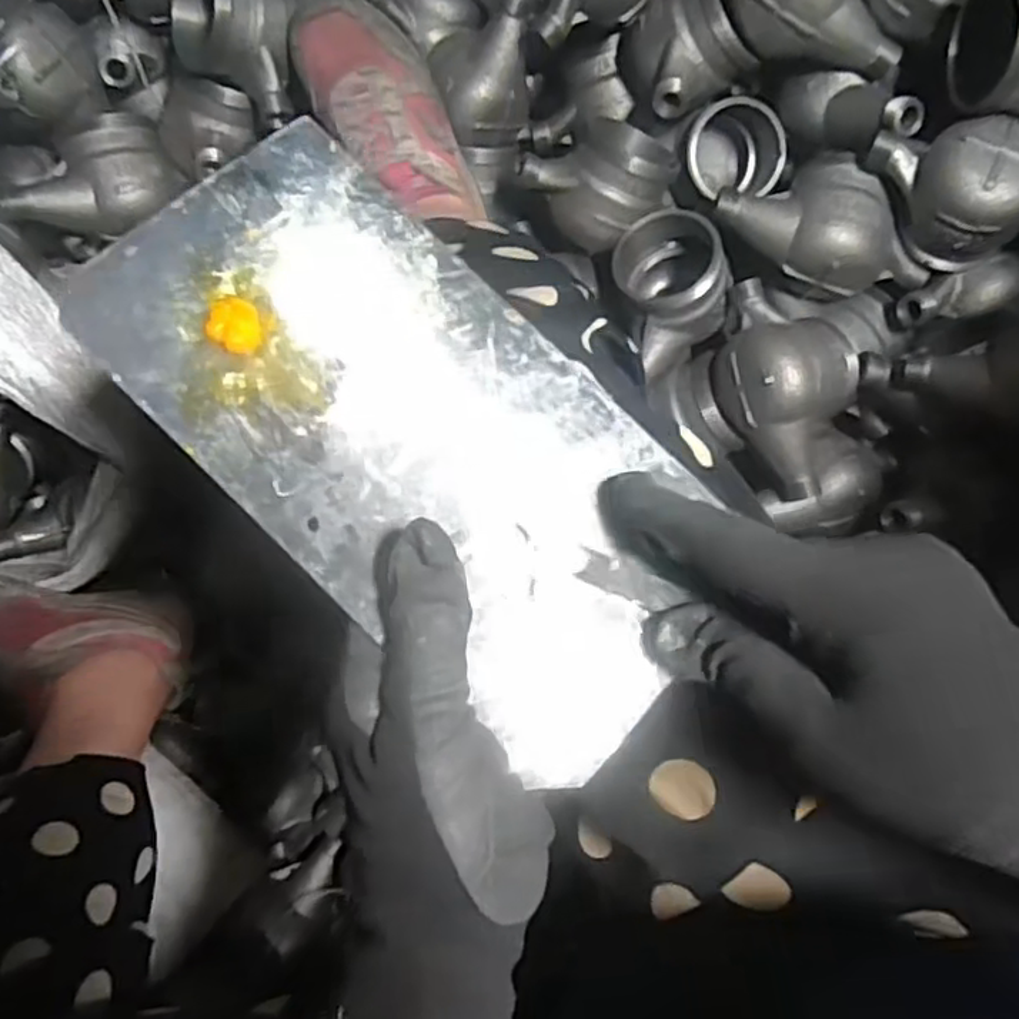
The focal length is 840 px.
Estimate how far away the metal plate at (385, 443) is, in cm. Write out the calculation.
Edges: (172, 200), (666, 685)
Physical size ≈ 23.5 cm
Apparent size = sqrt((666 - 172)^2 + (685 - 200)^2) = 692 px
Distance = focal length * physical size / apparent size = 840 * 23.5 / 692 = 28.5 cm
